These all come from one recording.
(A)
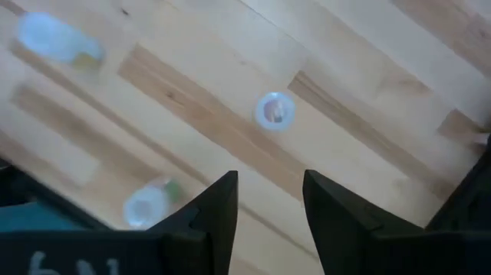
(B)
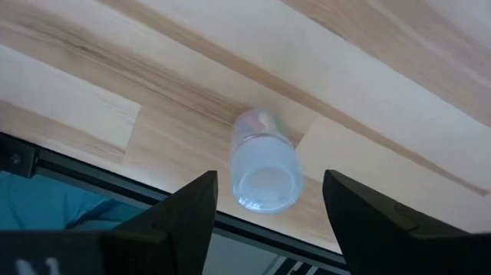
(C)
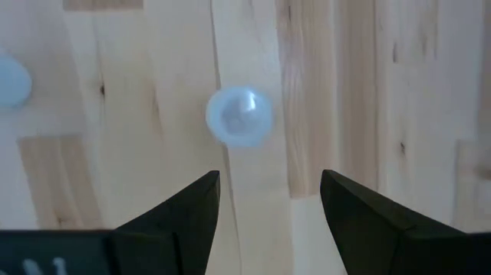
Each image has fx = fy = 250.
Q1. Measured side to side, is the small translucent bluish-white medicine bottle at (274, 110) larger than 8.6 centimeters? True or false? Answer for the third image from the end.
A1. False

